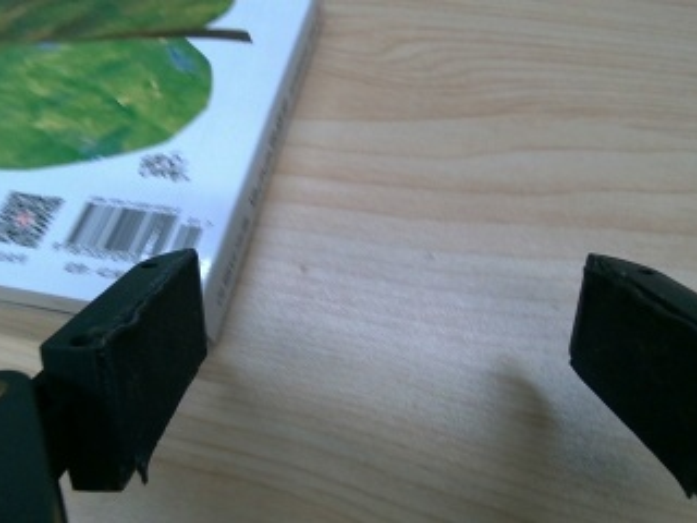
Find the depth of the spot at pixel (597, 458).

102 mm

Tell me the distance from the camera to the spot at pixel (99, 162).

121 mm

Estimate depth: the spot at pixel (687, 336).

66 mm

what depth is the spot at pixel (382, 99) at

155 mm

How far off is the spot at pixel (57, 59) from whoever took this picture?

141 mm

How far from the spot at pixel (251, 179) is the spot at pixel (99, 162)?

39 mm

